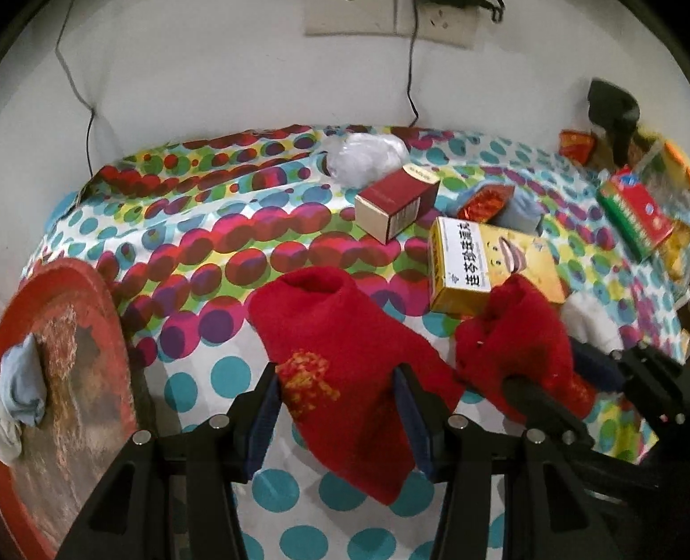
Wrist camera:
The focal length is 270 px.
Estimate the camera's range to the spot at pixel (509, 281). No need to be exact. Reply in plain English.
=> Its depth is about 12 centimeters.
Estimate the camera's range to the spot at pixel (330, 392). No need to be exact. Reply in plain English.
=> Its depth is about 10 centimeters.
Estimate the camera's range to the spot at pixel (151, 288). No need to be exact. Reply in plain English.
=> Its depth is about 17 centimeters.
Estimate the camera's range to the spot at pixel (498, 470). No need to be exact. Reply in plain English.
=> Its depth is about 6 centimeters.
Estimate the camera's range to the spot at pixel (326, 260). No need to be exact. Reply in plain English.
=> Its depth is about 18 centimeters.
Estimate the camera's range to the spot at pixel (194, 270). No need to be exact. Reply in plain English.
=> Its depth is about 17 centimeters.
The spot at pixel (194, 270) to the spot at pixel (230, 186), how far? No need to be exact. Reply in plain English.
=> I'd say 8 centimeters.
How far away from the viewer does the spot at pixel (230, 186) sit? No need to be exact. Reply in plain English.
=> The depth is 21 centimeters.
